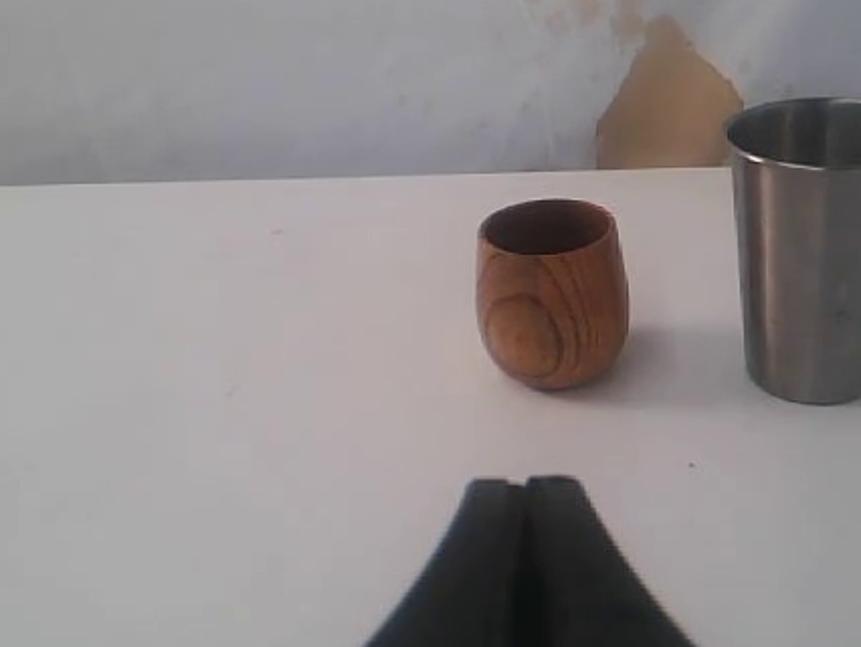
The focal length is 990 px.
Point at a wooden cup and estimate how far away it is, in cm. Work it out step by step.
Pixel: (554, 294)
Edge pixels: (475, 296), (627, 296)
Apparent span = 627 − 475 = 152 px
Actual span ≈ 6.9 cm
Depth = focal length × actual span ÷ apparent span = 990 × 6.9 ÷ 152 = 44.9 cm
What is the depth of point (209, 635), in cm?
34.7
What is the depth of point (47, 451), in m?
0.453
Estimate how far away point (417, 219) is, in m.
0.669
